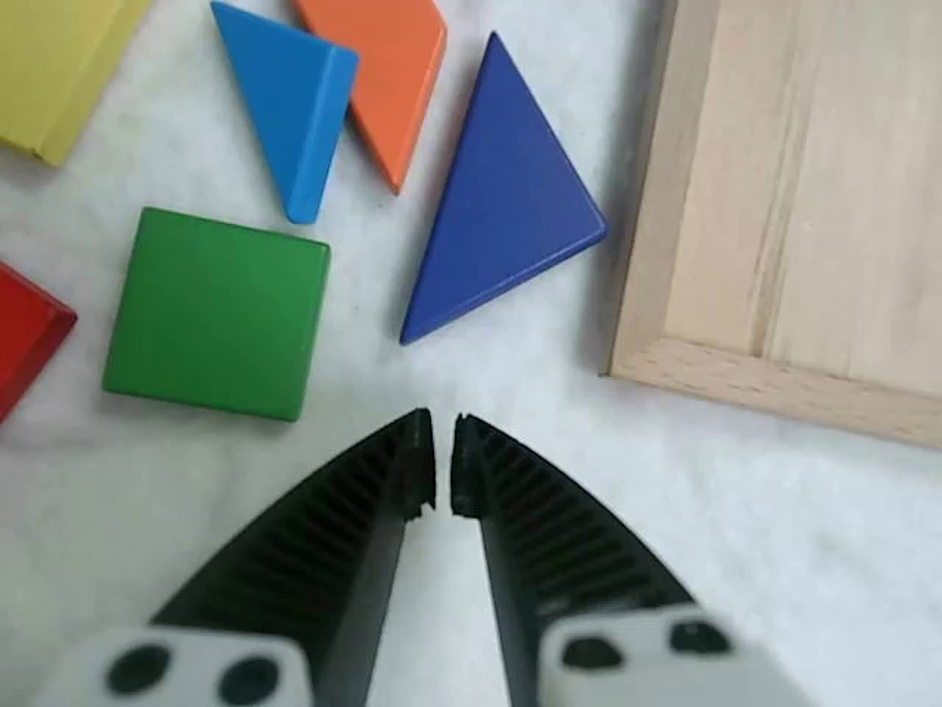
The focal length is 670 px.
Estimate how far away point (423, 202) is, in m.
0.16
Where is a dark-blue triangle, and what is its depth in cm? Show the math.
Position in the image: (518, 212)
Edges: (444, 187), (603, 235)
Size in the image = sqrt((603 - 444)^2 + (235 - 187)^2) = 166 px
True size: about 3.8 cm
Depth = focal length * true size / size in the image = 670 * 3.8 / 166 = 15.3 cm
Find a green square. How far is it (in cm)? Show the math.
Position in the image: (221, 301)
Edges: (122, 298), (314, 336)
Size in the image = sqrt((314 - 122)^2 + (336 - 298)^2) = 196 px
True size: about 4.1 cm
Depth = focal length * true size / size in the image = 670 * 4.1 / 196 = 14.0 cm
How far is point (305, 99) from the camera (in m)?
0.15
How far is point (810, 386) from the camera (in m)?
0.16
